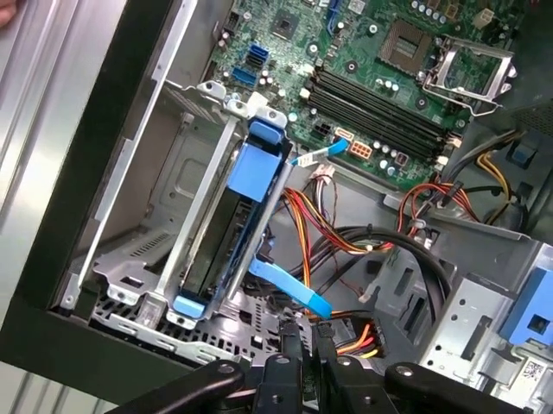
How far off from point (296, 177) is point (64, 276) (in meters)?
0.221

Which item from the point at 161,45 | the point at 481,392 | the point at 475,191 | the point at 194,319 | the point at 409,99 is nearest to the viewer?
the point at 481,392

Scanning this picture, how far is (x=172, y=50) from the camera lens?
0.550ft

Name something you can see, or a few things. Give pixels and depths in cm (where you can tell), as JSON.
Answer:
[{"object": "flat blue cable", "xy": [289, 290]}, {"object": "disk", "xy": [226, 237], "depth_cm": 19.4}]

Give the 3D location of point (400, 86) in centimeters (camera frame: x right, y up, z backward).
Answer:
(11.9, 11.9, -32.5)

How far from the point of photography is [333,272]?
35.5 centimetres

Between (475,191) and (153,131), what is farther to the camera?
(475,191)

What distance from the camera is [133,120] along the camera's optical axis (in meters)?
0.169

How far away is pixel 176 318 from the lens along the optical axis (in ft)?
0.630

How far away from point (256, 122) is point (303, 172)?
16.5 cm

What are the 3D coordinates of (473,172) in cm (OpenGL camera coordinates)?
(20.2, 3.9, -34.9)

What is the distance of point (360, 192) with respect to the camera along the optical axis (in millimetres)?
346

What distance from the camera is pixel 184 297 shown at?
191 mm

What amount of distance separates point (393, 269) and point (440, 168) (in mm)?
116

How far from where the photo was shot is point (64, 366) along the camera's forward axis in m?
0.177

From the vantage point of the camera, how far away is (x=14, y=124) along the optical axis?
1.077 ft

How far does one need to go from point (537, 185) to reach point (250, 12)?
337 millimetres

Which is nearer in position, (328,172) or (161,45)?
(161,45)
